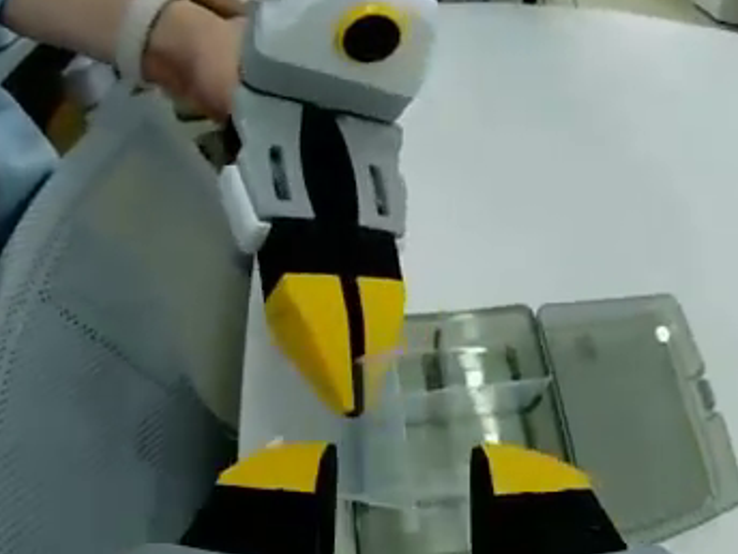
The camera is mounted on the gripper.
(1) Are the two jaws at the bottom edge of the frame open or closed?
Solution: Open, with a gap between them
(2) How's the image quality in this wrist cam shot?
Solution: It's fairly soft and blurry, with some bright glare on the plastic.
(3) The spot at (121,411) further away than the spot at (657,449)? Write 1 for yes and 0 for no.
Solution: 1
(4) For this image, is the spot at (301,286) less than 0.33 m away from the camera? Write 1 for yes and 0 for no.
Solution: 1
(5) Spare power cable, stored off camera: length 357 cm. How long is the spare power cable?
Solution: 357 cm
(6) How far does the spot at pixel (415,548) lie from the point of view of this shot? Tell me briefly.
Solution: Somewhere near 0.232 m.
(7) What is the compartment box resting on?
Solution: The white table
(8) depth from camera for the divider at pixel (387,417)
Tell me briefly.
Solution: The depth is 0.134 m.
